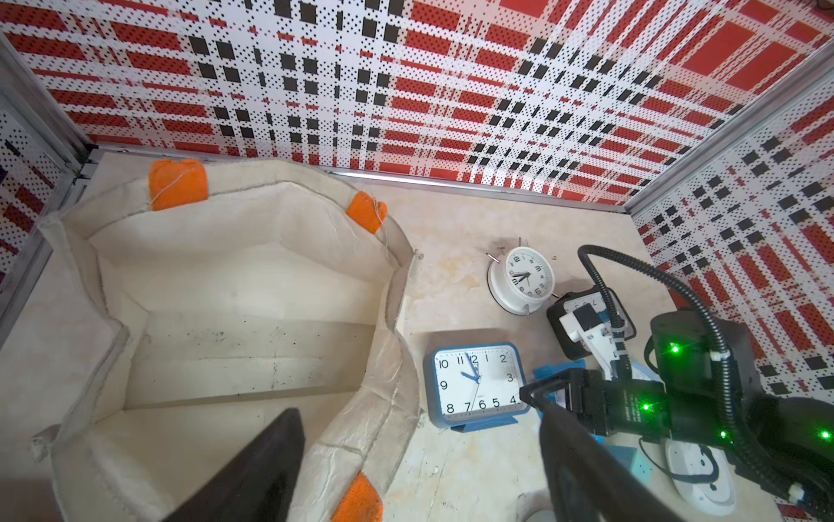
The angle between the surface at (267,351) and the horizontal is 1 degree.
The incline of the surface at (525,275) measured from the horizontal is 4 degrees.
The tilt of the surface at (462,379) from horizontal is 1 degree.
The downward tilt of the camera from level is 57 degrees.
